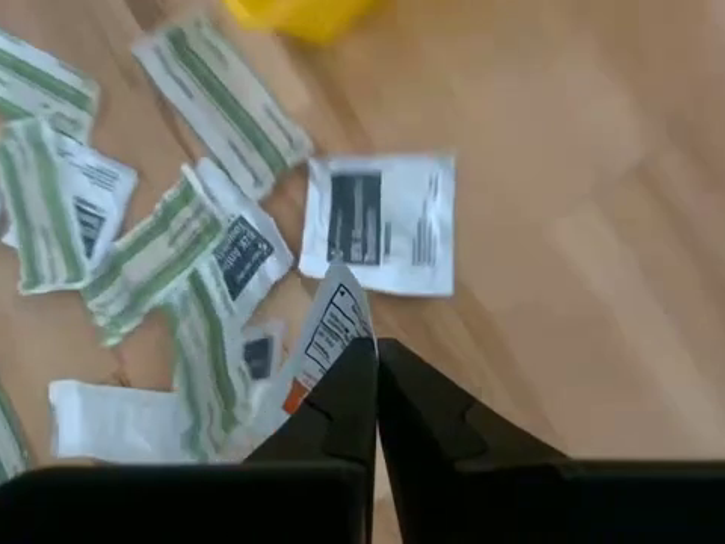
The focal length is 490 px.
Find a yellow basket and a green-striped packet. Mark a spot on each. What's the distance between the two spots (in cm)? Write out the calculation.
Yellow basket: at (305, 21), depth ≈ 15.9 cm
Green-striped packet: at (259, 144), depth ≈ 19.5 cm
Gap across the image ≈ 3.7 cm
Depth gap = 19.5 − 15.9 = 3.6 cm
Distance = √(gap across the image² + depth gap²) = √(3.7² + 3.6²) = 5.2 cm
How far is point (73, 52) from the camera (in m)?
0.215
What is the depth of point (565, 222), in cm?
16.7
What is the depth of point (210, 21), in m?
0.198
